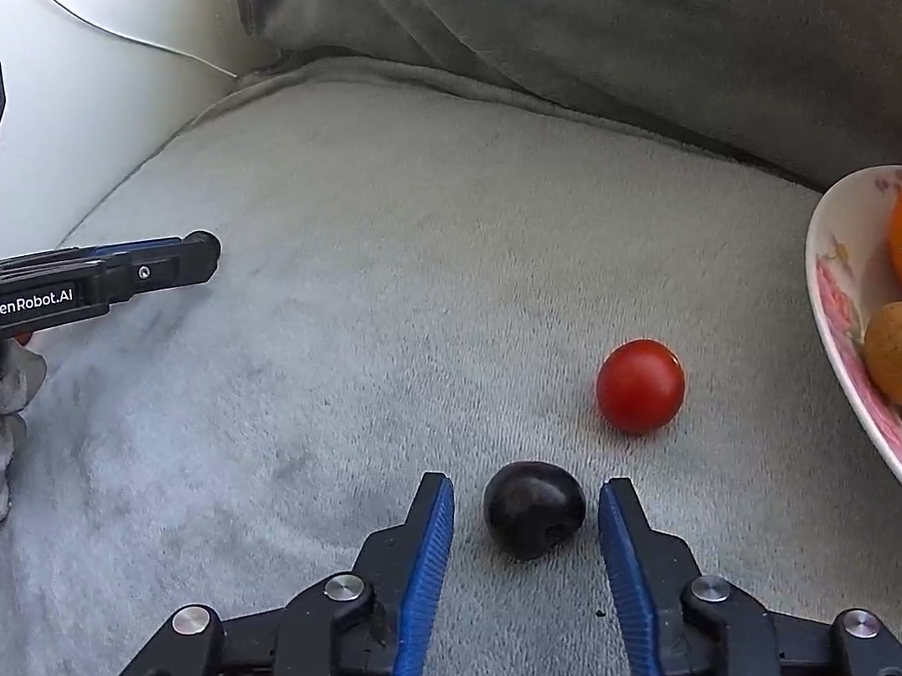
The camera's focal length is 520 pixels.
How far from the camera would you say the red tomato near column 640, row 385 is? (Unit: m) 0.131 metres
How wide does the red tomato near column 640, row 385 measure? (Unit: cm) 2.5 centimetres
